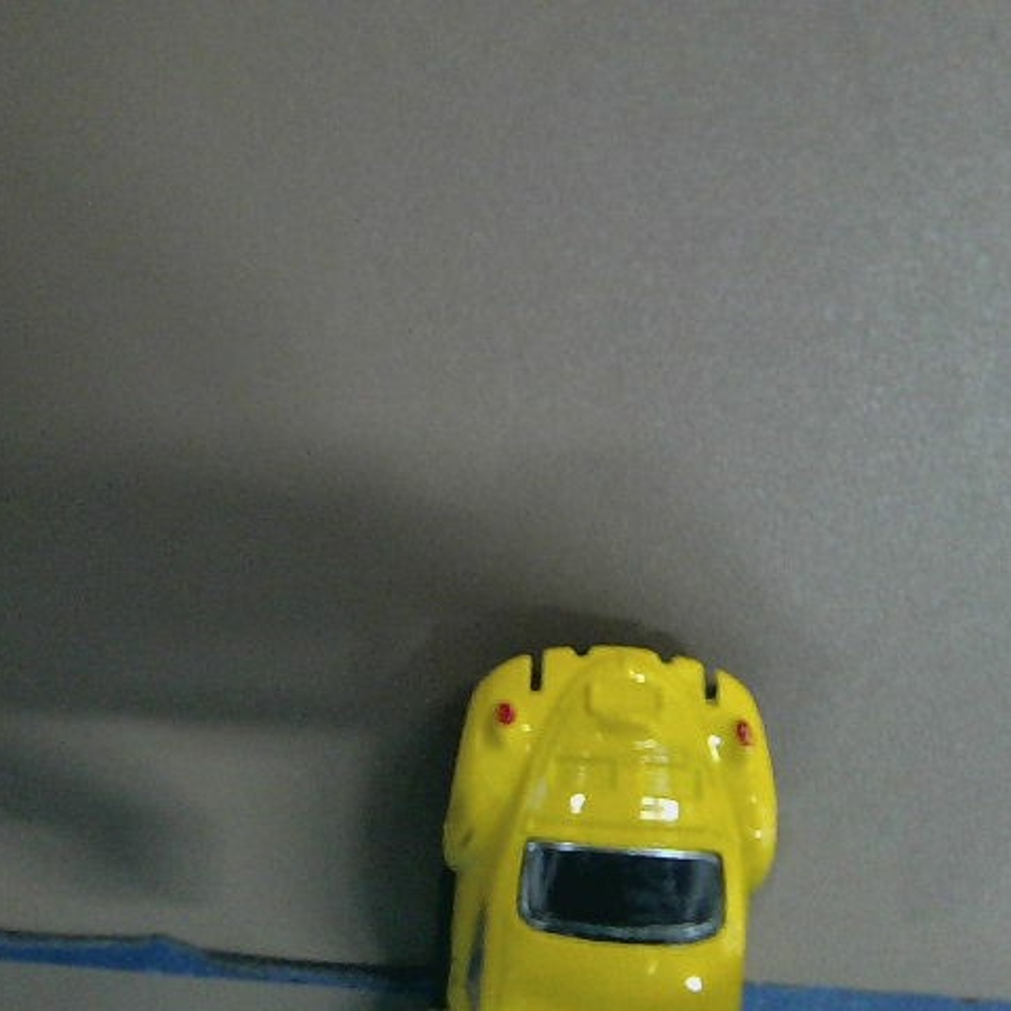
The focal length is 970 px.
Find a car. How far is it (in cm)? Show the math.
Position in the image: (611, 826)
Edges: (443, 827), (776, 827)
Apparent size = 776 - 443 = 333 px
Physical size: about 4.5 cm
Depth = focal length * physical size / apparent size = 970 * 4.5 / 333 = 13.1 cm
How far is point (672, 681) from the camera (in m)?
0.132
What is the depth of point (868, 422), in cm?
13.4
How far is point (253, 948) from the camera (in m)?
0.172
